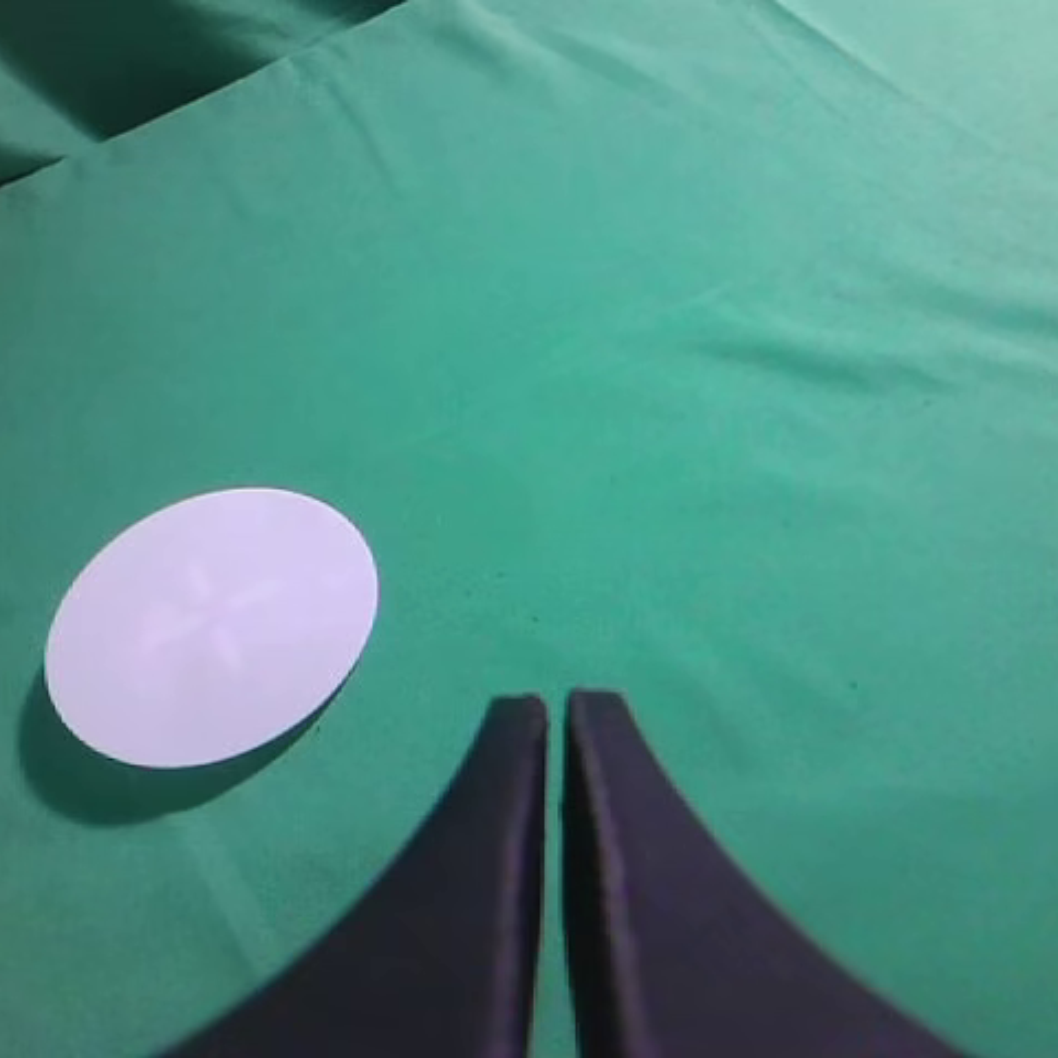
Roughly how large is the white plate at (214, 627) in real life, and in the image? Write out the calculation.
Real size: about 11.8 cm
Edges: (54, 706), (369, 548)
Size in the image = sqrt((369 - 54)^2 + (706 - 548)^2) = 352 px
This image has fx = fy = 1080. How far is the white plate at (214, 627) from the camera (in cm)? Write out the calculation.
Depth = focal length * real size / size in the image = 1080 * 11.8 / 352 = 36.2 cm
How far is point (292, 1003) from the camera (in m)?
0.06
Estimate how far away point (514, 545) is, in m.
0.39
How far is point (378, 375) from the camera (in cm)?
46.6
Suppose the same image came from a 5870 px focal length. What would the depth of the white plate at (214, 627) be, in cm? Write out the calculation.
Depth = focal length * real size / size in the image = 5870 * 11.8 / 352 = 196.8 cm
